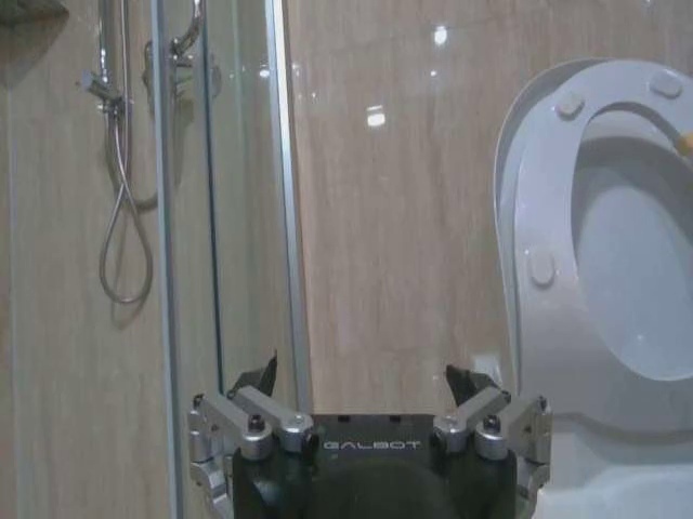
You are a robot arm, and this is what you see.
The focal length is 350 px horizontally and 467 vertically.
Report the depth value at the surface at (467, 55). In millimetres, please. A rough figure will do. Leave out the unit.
876
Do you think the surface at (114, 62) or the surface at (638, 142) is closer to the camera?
surface at (638, 142)
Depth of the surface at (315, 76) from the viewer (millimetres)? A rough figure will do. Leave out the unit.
932
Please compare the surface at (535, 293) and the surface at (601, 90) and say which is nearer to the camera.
surface at (535, 293)
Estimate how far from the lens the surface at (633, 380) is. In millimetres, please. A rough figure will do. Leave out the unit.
423
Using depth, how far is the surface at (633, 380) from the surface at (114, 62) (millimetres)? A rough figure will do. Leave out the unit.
1263
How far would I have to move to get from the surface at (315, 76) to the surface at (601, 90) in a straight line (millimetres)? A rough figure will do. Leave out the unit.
644
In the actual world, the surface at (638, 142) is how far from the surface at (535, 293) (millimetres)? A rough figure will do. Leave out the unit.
285
